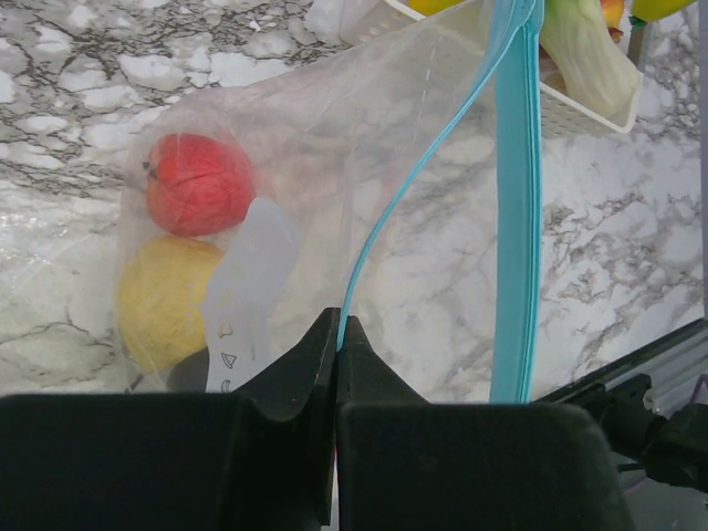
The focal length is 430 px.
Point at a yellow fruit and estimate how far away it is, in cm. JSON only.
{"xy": [160, 292], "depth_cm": 25.3}
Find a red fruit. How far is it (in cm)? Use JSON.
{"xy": [200, 177], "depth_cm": 25.6}
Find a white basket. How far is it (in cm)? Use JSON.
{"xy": [566, 118], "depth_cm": 40.5}
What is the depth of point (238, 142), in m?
0.31
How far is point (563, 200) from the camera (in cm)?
49.7
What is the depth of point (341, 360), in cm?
9.9
